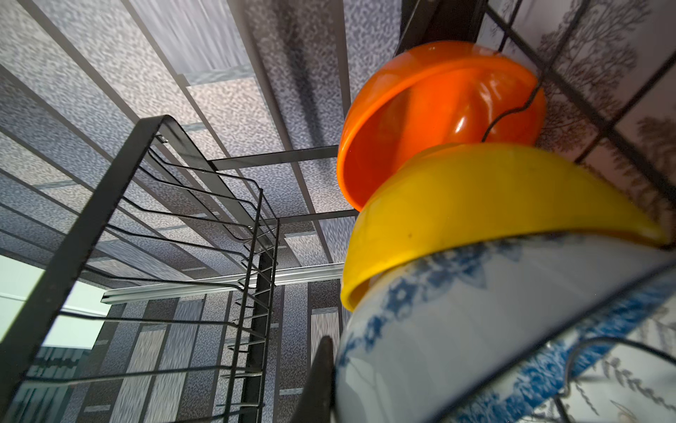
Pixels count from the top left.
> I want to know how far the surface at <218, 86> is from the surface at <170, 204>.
approx 280 millimetres
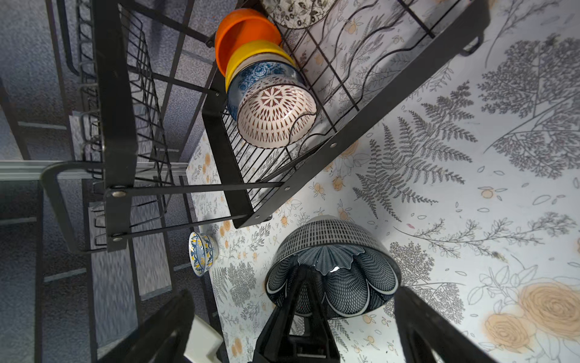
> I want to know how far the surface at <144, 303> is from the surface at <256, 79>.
approx 658 millimetres
